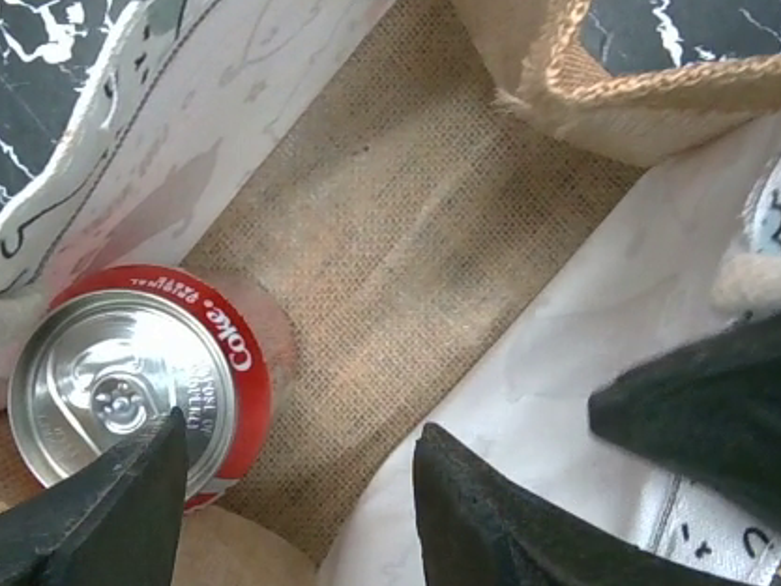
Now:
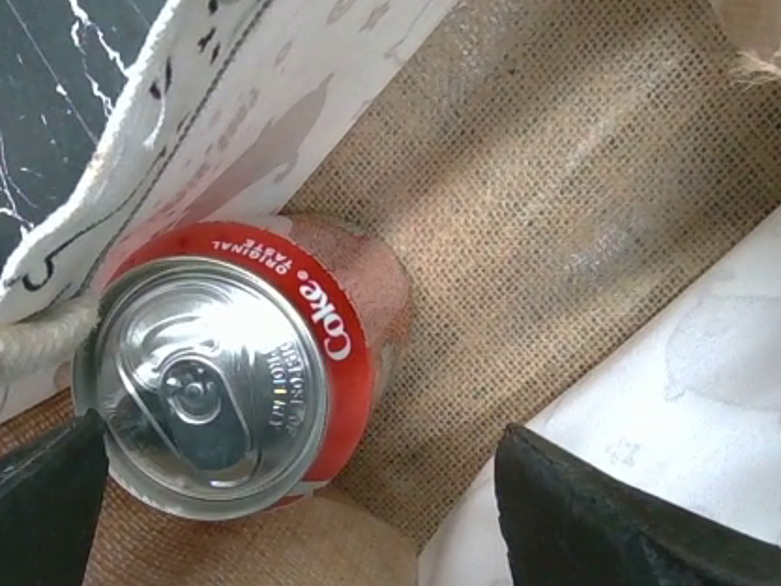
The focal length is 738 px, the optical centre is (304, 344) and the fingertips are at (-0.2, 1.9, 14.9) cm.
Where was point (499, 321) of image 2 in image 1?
[370, 355]
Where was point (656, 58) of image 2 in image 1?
[475, 136]
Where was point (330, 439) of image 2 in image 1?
[238, 440]
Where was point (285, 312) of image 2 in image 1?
[195, 332]
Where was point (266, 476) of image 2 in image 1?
[188, 473]
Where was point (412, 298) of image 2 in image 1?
[295, 341]
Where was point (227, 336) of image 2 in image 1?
[147, 354]
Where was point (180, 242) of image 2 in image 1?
[100, 281]
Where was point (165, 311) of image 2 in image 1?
[91, 338]
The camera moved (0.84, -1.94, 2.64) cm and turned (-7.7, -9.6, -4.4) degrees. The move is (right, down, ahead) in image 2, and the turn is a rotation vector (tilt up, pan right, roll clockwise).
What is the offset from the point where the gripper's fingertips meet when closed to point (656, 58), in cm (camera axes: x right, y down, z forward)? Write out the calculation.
In image 1: (475, 136)
Lens distortion: small, but the shift is too small to rely on once the turn is undone
Estimated depth ≈ 21.3 cm
Right of the camera = (x − centre x) × depth ÷ focal length = (656 − 304) × 21.3 ÷ 738 = 10.2 cm
Down from the camera = (y − centre y) × depth ÷ focal length = (58 − 344) × 21.3 ÷ 738 = -8.3 cm
From the fingertips = (right, down, depth) − fingertips = (10.2, -8.3, 21.3) − (-0.2, 1.9, 14.9) = (10.4, -10.2, 6.4) cm
Between the fingers? no
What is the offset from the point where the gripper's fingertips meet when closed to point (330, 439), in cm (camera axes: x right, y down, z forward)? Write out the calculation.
In image 1: (238, 440)
Lens distortion: small
Corrected for the turn = (238, 440) rotated by (7.7, 9.6, 4.4) degrees = (359, 340)
Parallax in y = 340 − 439 = -99 px
Pixels from centre = 340 − 344 = -4 px
Depth = (focal length × move down − pixels from centre × move ahead) ÷ parallax = (738 × (-1.94) − (-4) × 2.64) ÷ (-99) = (-1431.72 − (-10.56)) ÷ (-99) = -1421.16 ÷ (-99) = 14.4 cm
Right of the camera = (x − centre x) × depth ÷ focal length = (330 − 304) × 14.4 ÷ 738 = 0.5 cm
Down from the camera = (y − centre y) × depth ÷ focal length = (439 − 344) × 14.4 ÷ 738 = 1.9 cm
From the fingertips = (right, down, depth) − fingertips = (0.5, 1.9, 14.4) − (-0.2, 1.9, 14.9) = (0.7, 0.0, -0.5) cm
Between the fingers? yes
